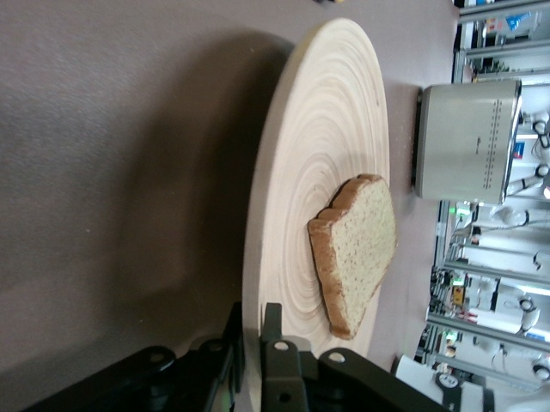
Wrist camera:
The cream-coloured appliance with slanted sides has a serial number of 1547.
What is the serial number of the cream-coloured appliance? Serial number 1547
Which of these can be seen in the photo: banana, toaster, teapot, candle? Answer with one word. Toaster
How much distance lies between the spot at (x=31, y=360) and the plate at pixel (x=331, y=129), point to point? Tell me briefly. Best guess: 8.9 inches.
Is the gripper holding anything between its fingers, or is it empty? The gripper is empty.
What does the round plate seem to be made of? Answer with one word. Wood
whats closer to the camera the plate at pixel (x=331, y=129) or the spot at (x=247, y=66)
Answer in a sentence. The spot at (x=247, y=66) is closer.
